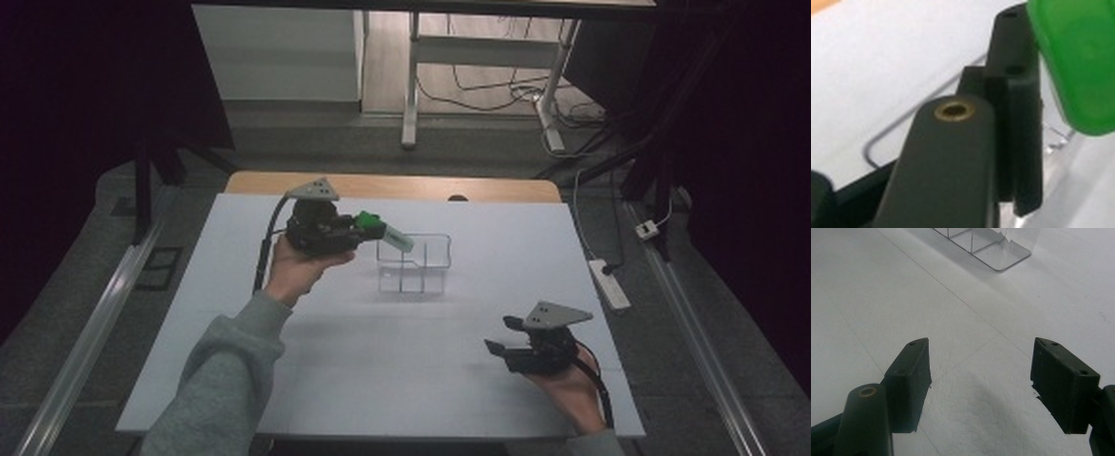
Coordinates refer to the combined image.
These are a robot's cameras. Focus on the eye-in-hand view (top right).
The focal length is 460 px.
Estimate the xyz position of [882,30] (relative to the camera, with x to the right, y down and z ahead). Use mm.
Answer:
(-65, -69, 399)

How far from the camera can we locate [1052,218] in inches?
11.81

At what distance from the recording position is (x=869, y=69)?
14.62 inches

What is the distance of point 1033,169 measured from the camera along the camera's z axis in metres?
0.089

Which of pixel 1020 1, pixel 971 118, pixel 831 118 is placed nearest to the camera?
pixel 971 118

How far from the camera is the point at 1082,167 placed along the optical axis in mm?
327

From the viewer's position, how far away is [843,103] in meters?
0.350

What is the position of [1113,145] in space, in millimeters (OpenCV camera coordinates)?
(115, 25, 340)

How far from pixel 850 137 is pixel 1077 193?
15.9 cm

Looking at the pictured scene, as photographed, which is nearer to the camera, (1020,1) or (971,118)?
(971,118)

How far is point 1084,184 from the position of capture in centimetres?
31.7

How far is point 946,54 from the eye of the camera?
0.386 meters

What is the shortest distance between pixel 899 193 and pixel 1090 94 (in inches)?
1.59

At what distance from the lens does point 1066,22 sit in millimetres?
85

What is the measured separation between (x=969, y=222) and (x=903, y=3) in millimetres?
387

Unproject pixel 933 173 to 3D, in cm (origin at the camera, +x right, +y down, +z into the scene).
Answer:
(-0.4, 0.8, 6.7)

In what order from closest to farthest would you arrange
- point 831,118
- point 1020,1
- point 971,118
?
point 971,118, point 831,118, point 1020,1

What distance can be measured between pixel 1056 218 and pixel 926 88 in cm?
13.8

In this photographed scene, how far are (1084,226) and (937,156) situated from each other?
25.1 cm

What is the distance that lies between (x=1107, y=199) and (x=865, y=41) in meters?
0.226

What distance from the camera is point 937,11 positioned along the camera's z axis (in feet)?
1.378
